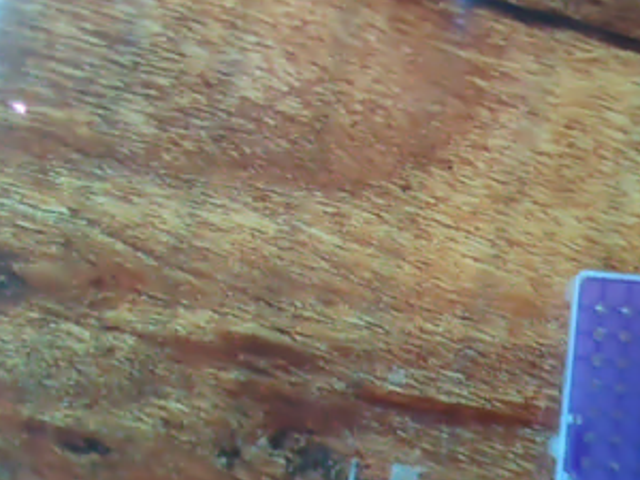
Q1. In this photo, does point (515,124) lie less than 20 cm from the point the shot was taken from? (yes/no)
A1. No

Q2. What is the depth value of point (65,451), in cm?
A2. 38.9 cm

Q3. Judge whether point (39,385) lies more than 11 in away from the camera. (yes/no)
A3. Yes

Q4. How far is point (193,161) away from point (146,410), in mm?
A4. 99 mm

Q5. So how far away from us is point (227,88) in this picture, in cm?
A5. 39.1 cm

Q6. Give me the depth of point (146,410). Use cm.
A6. 38.6 cm

